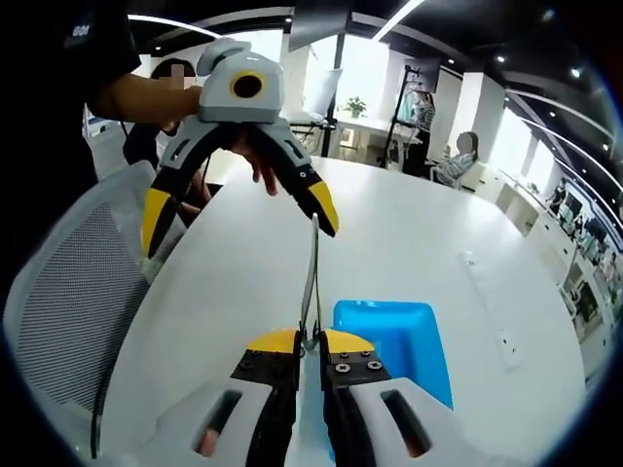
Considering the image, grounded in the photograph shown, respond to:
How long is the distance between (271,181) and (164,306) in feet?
0.720

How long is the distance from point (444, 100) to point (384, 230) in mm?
4208

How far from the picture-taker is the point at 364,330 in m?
0.231

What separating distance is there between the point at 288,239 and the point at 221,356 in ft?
0.713

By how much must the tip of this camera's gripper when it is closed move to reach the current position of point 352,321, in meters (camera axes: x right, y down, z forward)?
(0.042, 0.035, 0.096)

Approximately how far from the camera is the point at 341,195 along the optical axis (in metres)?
0.505

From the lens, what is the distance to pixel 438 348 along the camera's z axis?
6.67 inches

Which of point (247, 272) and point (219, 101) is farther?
point (247, 272)

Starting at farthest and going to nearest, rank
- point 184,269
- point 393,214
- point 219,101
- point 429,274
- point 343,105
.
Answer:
point 343,105
point 393,214
point 429,274
point 184,269
point 219,101

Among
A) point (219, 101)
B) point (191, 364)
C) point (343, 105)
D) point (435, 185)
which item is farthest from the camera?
point (343, 105)

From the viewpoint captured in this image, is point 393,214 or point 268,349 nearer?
point 268,349

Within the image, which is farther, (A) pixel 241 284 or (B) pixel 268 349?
(A) pixel 241 284

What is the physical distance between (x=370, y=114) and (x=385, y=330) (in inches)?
139.17

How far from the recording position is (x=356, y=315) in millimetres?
215

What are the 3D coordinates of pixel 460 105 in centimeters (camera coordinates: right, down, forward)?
(289.9, -259.5, 260.5)

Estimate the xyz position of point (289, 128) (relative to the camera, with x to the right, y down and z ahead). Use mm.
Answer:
(-24, -112, 190)

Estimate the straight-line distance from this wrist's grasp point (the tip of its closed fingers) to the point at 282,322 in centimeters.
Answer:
12.1

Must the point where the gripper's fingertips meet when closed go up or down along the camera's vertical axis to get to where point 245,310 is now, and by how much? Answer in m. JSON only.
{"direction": "down", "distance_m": 0.029}

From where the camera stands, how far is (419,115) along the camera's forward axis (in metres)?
1.499

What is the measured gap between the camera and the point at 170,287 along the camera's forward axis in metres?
0.238

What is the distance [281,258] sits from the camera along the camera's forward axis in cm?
31.5

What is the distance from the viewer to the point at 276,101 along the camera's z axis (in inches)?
6.06

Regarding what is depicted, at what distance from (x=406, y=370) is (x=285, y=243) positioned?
264 millimetres

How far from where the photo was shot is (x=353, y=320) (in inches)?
8.69

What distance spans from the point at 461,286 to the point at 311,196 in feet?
1.112

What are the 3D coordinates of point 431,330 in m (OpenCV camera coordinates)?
(0.137, 0.106, 0.191)

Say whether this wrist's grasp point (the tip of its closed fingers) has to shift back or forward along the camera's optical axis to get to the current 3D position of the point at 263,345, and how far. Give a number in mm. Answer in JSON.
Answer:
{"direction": "back", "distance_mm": 42}
